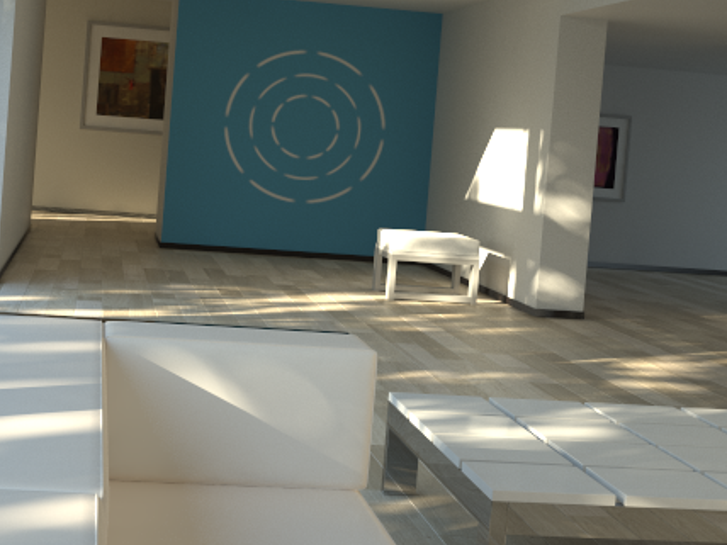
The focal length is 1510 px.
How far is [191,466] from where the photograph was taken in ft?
9.64

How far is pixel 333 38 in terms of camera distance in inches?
506

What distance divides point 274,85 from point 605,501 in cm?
967

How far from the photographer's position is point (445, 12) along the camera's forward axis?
1287cm

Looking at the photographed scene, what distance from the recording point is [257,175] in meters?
12.8

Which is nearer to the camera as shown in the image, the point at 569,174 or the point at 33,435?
the point at 33,435

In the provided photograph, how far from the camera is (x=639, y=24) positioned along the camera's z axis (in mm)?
9867

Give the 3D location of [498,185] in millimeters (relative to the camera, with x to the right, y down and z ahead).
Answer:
(973, -628, 10877)

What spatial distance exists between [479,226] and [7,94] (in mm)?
3849

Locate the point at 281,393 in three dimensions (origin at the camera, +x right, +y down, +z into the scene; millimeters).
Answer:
(-161, 234, 2955)

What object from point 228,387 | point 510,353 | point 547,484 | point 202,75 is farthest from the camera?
point 202,75

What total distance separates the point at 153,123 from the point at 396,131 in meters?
4.31

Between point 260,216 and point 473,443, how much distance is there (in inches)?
359

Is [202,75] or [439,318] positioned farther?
[202,75]

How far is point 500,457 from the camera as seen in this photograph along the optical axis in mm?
3767

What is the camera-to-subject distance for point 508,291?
10459 millimetres

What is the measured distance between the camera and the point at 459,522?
434cm

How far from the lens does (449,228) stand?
484 inches

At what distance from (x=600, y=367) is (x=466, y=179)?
4.30 meters

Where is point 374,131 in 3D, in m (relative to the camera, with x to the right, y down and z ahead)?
(0.09, -1.22, 12.99)

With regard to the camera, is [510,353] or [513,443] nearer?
[513,443]

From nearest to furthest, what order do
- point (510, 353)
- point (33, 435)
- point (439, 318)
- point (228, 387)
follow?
1. point (33, 435)
2. point (228, 387)
3. point (510, 353)
4. point (439, 318)

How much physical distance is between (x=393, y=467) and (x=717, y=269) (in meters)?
10.8
